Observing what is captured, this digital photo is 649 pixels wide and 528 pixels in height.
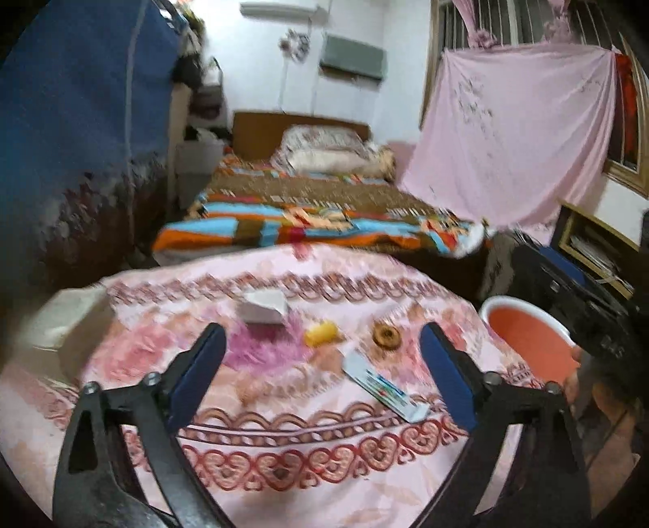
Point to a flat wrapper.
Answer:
(383, 386)

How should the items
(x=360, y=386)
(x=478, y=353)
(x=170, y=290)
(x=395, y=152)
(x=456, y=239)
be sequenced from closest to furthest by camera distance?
(x=360, y=386) → (x=478, y=353) → (x=170, y=290) → (x=456, y=239) → (x=395, y=152)

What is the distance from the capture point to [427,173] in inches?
63.28

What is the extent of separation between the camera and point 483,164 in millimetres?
1158

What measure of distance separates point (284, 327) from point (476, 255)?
878 millimetres

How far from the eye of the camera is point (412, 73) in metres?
1.663

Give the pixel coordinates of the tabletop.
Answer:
[284, 467]

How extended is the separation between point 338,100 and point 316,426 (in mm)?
2765

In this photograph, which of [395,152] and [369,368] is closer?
[369,368]

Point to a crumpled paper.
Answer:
[263, 307]

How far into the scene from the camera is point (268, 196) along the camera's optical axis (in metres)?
1.105

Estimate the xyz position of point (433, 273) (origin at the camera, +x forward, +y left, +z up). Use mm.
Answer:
(790, -389, -50)

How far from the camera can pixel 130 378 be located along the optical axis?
5.35 inches

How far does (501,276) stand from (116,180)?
1.598 metres

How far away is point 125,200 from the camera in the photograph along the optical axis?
0.871m

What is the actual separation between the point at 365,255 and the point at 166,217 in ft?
5.562

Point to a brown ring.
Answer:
[385,335]

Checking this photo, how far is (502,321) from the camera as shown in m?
0.375

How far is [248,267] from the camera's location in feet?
0.932

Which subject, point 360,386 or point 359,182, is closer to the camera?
point 360,386

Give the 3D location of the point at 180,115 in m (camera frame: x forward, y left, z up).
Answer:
(1.610, 1.173, 1.209)
